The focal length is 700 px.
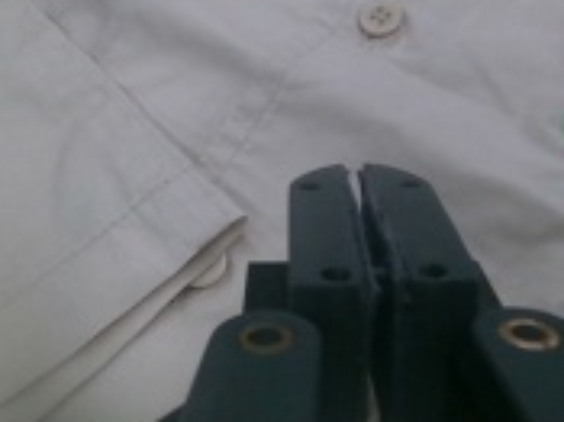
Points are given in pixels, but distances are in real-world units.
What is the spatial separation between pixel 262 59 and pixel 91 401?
0.264ft

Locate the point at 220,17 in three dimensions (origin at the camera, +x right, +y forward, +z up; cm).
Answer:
(-1.4, 16.4, 4.6)

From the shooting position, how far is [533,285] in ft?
0.441

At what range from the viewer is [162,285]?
0.136m

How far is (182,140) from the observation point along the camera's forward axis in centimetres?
15.0

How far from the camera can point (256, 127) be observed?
0.494ft

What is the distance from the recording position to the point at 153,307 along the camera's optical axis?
0.439 ft

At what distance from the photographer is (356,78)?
0.156m

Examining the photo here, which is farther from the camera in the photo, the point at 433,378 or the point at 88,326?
the point at 88,326

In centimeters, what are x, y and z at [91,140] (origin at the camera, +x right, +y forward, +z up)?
(-4.0, 14.9, 1.5)

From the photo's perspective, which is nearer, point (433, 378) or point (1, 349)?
point (433, 378)

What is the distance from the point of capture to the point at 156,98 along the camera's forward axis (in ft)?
0.507

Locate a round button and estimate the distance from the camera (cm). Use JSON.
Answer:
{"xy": [381, 20], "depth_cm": 16.5}

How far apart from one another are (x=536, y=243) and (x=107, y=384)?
8.6 cm

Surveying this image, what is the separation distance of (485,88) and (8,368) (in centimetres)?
11.4

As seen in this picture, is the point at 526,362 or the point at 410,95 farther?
the point at 410,95

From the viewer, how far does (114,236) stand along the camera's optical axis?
0.140 m
